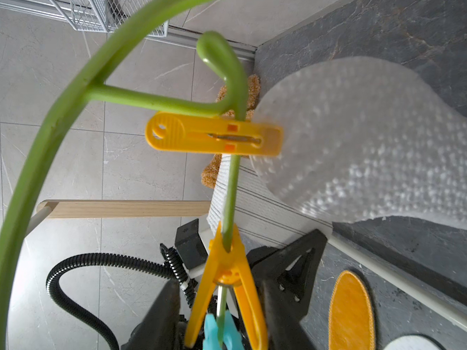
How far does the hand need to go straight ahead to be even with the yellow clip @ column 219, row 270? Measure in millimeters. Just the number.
10
